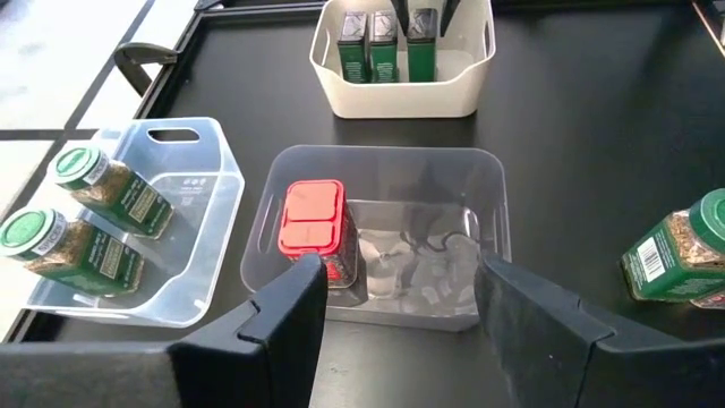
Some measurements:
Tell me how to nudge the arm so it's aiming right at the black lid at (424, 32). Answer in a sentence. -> For the TCP to aim directly at the black lid at (424, 32), the required in-plane correction is 51 millimeters to the right and 98 millimeters up.
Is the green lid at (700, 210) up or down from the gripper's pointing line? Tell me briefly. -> Shift down.
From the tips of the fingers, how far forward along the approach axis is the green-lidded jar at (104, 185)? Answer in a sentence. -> Counting only the direction the gripper points, the green-lidded jar at (104, 185) is ahead of the jaw tips by 208 millimeters.
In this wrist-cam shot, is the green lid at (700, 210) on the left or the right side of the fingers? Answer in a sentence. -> The lateral correction needed for the green lid at (700, 210) is to the right.
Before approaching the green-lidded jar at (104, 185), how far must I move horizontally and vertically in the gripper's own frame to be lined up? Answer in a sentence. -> Move the gripper 239 millimeters to the left and 35 millimeters down.
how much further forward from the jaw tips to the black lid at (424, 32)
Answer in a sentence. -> Measured along the approach axis, the fingertips are short of the black lid at (424, 32) by 337 millimeters.
